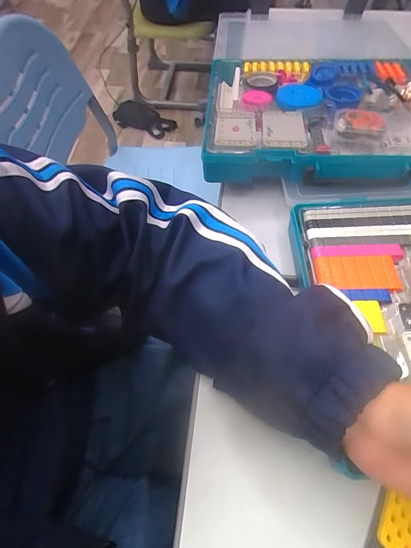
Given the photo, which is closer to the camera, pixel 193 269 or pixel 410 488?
pixel 410 488

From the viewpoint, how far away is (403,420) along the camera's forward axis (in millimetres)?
182

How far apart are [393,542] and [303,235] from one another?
0.841ft

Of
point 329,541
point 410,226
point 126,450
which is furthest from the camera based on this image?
point 126,450

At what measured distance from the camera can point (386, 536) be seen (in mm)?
223

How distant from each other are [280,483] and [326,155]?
323mm

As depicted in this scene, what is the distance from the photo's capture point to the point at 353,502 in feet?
0.78

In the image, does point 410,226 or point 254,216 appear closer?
point 410,226

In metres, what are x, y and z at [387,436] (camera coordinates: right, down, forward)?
(0.108, 0.097, 0.185)

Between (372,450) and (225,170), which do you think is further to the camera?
(225,170)

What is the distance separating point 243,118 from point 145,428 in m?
0.42

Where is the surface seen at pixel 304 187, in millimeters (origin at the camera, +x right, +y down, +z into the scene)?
(118, -103, 370)

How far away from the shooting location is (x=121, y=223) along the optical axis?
0.903 feet

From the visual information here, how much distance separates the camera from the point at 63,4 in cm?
206.9

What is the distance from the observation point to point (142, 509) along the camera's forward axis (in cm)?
36.0

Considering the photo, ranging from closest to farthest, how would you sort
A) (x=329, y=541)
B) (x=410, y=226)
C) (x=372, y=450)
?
(x=372, y=450) < (x=329, y=541) < (x=410, y=226)

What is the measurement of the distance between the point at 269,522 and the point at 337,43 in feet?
3.02

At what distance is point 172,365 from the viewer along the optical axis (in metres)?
0.45

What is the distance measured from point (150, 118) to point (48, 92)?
850mm

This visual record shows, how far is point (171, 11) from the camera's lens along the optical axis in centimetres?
122.2

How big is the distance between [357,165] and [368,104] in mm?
134

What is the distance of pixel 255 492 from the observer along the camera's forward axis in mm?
255

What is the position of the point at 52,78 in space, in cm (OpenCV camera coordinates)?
(-32.3, -41.2, 65.4)
